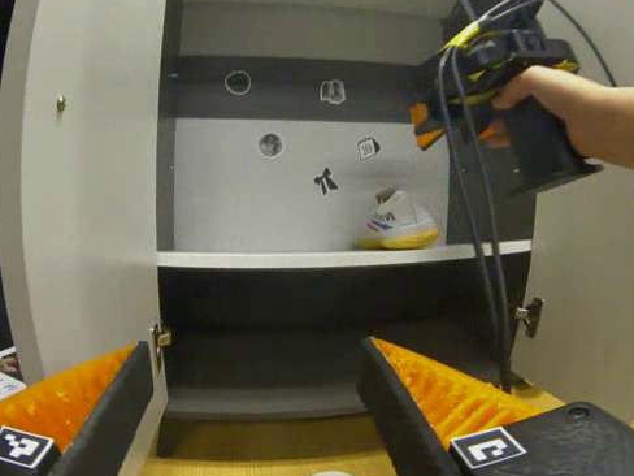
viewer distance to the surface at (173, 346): 25 in
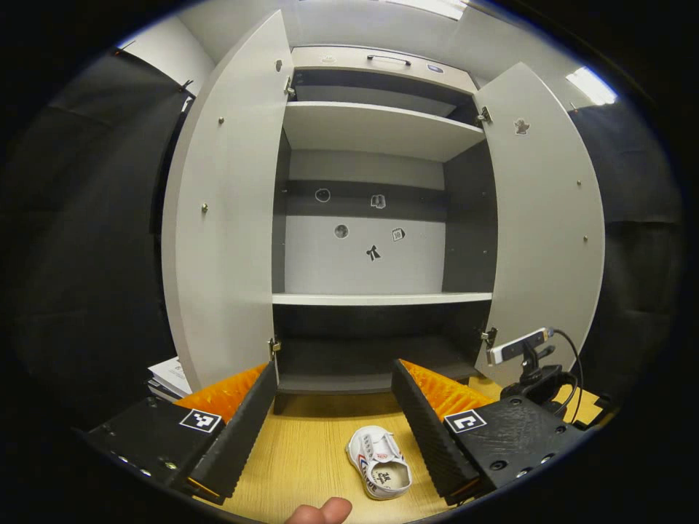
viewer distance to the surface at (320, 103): 17 in
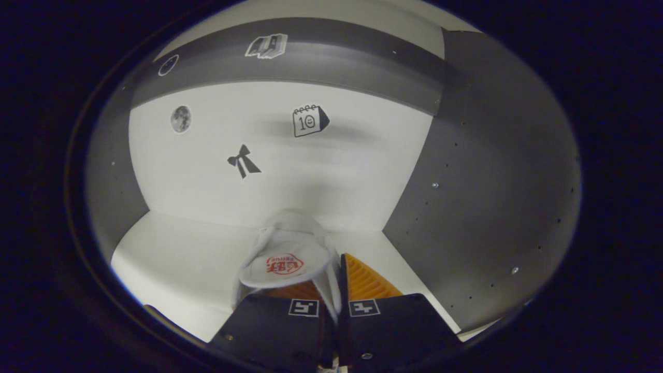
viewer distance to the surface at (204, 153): 6 in
